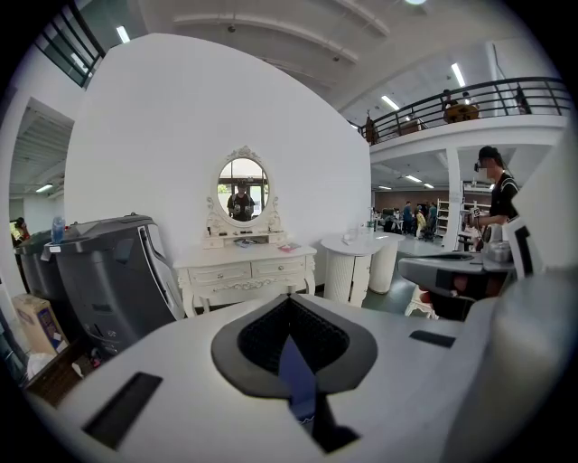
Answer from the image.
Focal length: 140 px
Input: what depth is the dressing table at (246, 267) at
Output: ~86.1 cm
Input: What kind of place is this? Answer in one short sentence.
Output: It is a large indoor space with white walls, an upper level with a railing, and people in the background.
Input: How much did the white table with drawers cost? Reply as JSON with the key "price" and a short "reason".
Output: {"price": null, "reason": "The photo doesn't show what the table cost, so I can't tell."}
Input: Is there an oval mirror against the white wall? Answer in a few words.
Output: Yes, there is.
